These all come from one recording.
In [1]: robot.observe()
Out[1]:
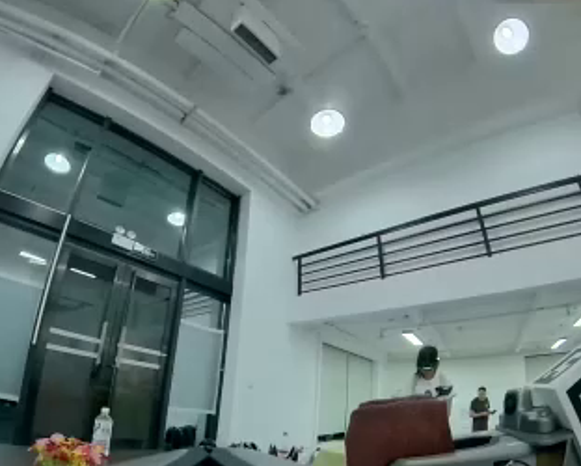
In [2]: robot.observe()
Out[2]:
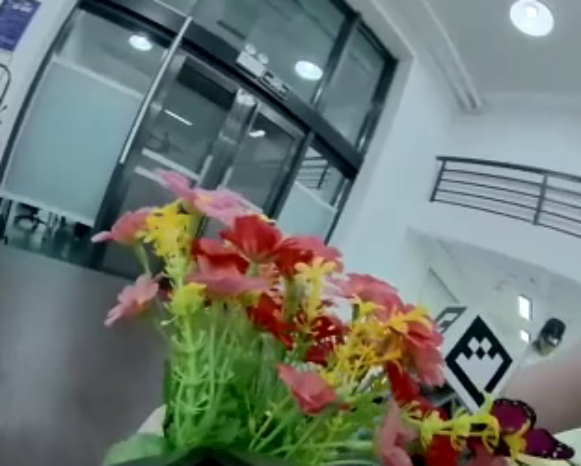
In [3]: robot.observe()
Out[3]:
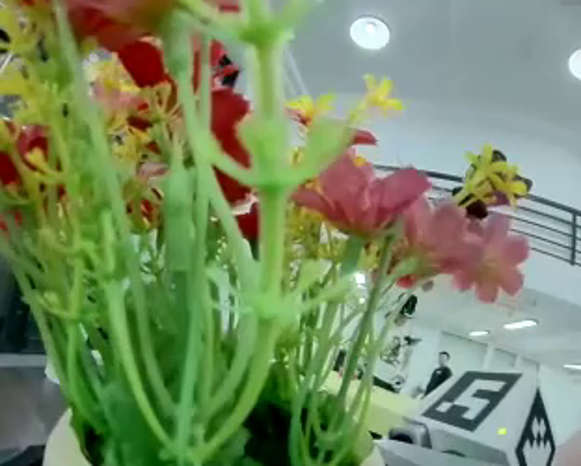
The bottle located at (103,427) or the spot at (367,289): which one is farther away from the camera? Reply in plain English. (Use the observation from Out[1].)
The spot at (367,289), it's more distant.
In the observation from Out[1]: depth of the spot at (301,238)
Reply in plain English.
Close to 5.57 m.
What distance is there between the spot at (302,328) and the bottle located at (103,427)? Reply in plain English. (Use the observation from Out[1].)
Just about 4.35 m.
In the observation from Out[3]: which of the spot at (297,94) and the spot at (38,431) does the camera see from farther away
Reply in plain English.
The spot at (297,94) lies farther out.
